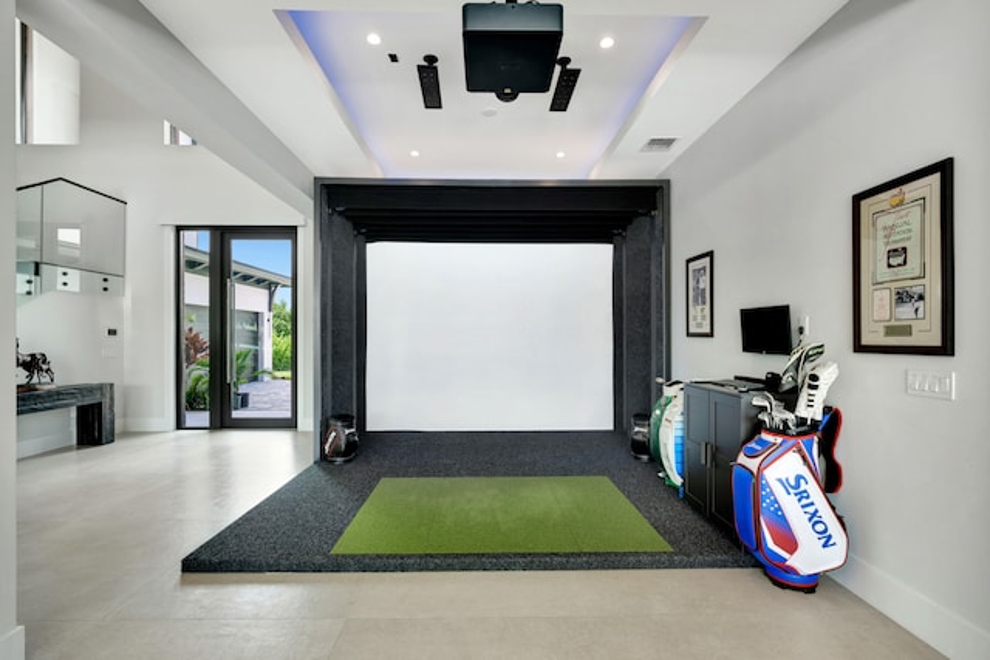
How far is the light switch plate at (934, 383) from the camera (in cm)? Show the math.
Opposite edges: (905, 384), (956, 386)
True size ~ 22.5 cm
Size in pixels = sqrt((956 - 905)**2 + (386 - 384)**2) = 51 px
Focal length ~ 470 px
Depth = focal length * true size / size in pixels = 470 * 22.5 / 51 = 207.4 cm
